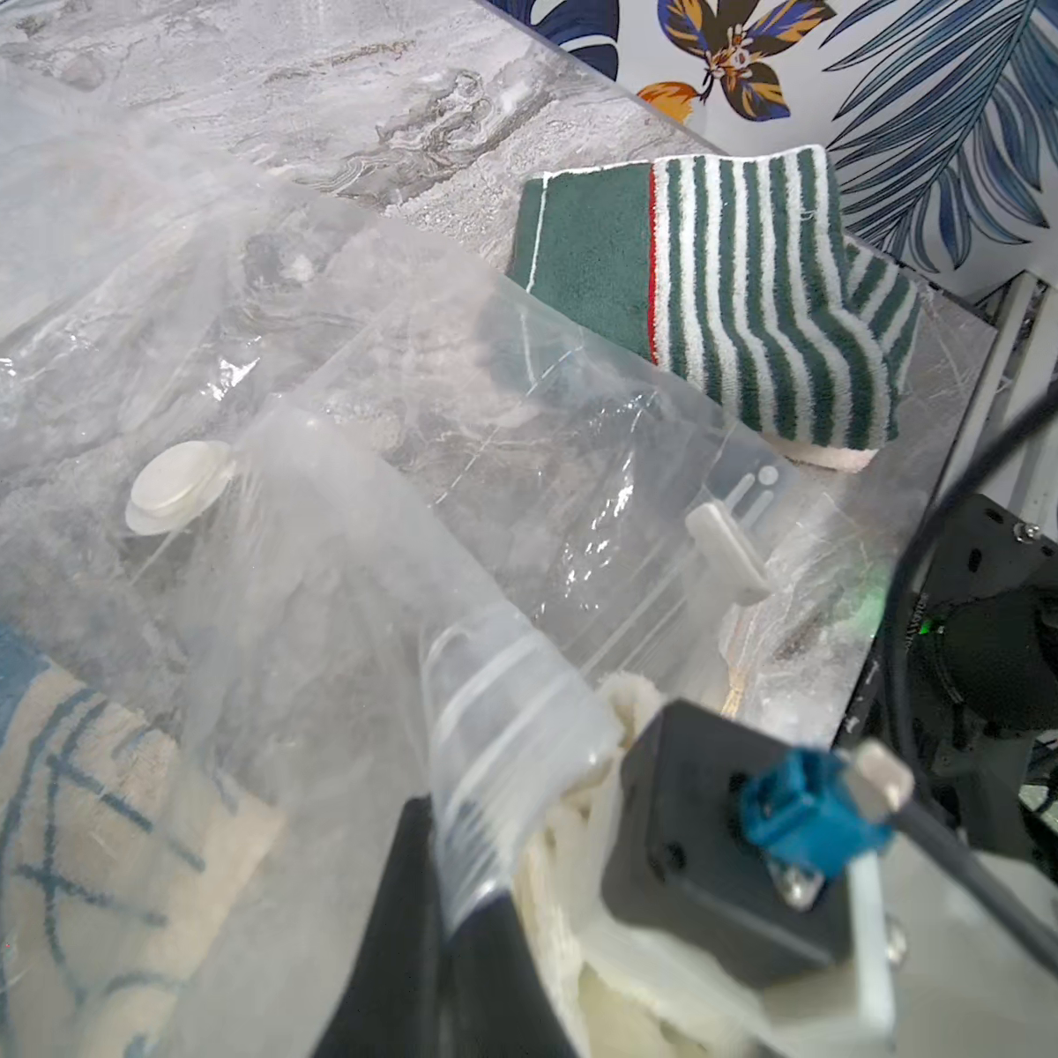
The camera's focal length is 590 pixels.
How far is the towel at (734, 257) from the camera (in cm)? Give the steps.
True span ≈ 22.3 cm
Opposite edges: (593, 168), (904, 365)
Span in the image = √((904 − 593)² + (365 − 168)²) = 368 px
Distance from the camera = focal length × true span ÷ span in the image = 590 × 22.3 ÷ 368 = 35.8 cm
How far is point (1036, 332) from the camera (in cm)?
43.0
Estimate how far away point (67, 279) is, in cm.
35.8
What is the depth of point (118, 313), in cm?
35.4
